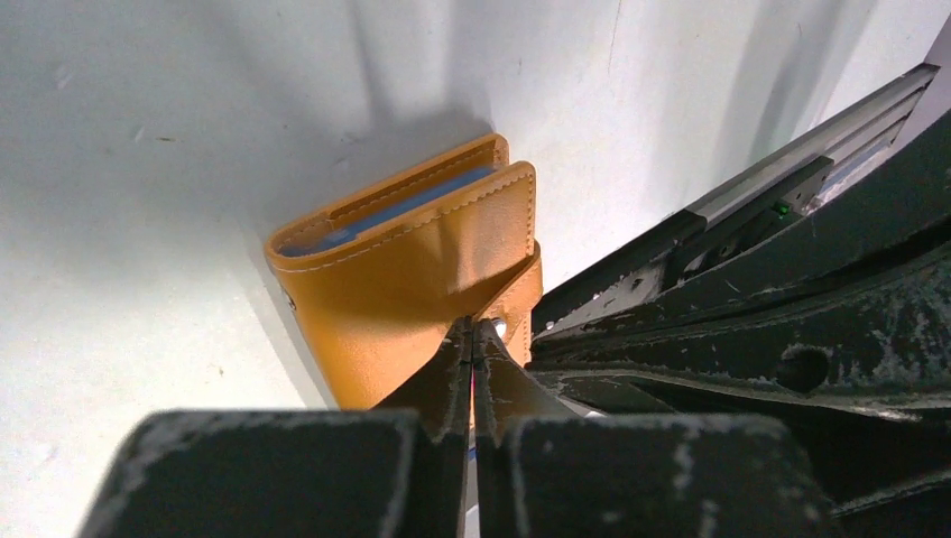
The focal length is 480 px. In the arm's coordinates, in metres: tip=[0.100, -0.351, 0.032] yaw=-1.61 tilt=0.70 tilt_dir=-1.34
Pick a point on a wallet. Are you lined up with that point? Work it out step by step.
Wallet: at (414, 257)
Going straight down, the gripper lands at: (428, 289)
Error right in the picture ~ -0.013 m
Error up in the picture ~ 0.031 m
Picture right, in the arm's axes = (cos(yaw), sin(yaw)) = (cos(-1.61), sin(-1.61)) = (-0.039, -0.999)
Picture up, in the arm's axes = (-sin(yaw), cos(yaw)) = (0.999, -0.039)
Move = error right * picture right + error up * picture up = -0.013 * (-0.039, -0.999) + 0.031 * (0.999, -0.039) = (0.031, 0.012) m
Target = tip + move = (0.100, -0.351) + (0.031, 0.012) = (0.131, -0.339) m
Distance to move = sqrt(0.031**2 + 0.012**2) = 0.033 m
Lined up (within 0.02 m)? 0.033 >= 0.02, so no
